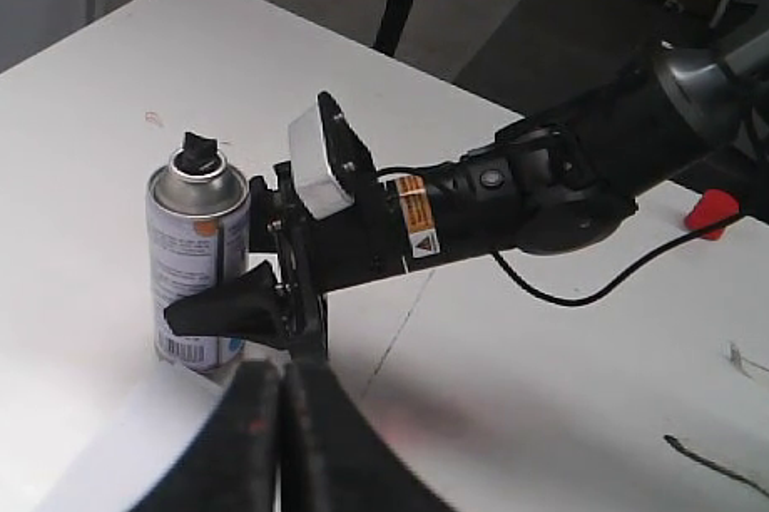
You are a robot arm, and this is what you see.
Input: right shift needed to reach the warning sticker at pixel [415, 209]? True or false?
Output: true
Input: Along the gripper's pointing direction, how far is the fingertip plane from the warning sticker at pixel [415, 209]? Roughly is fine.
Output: 0.30 m
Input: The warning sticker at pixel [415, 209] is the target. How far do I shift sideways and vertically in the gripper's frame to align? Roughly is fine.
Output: right 0.07 m; down 0.06 m
